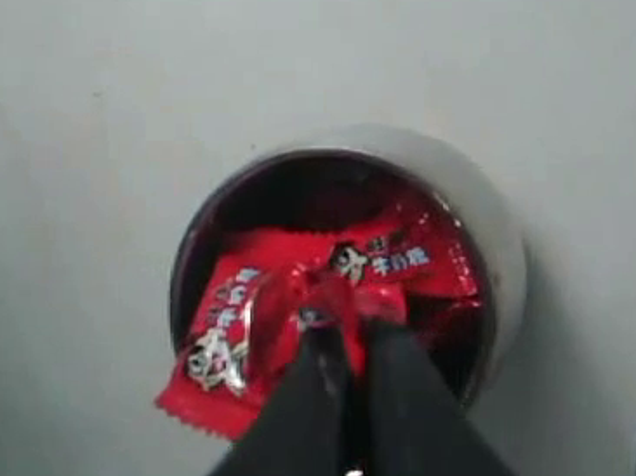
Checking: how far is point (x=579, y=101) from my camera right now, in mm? 224 mm
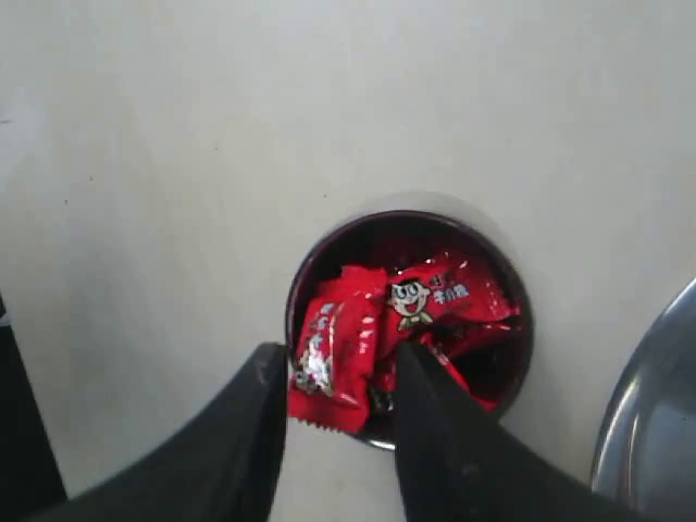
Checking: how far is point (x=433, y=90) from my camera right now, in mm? 210 mm
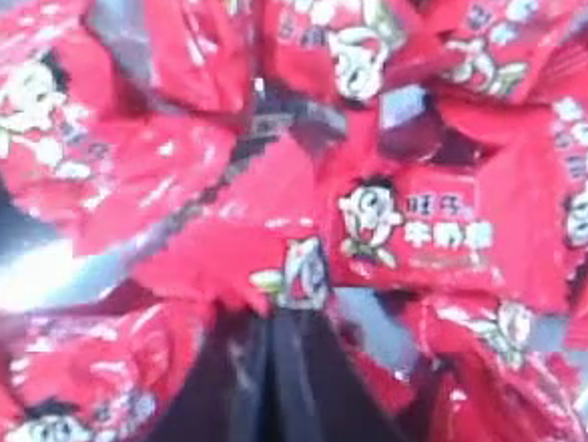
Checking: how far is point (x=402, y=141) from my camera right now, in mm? 160 mm
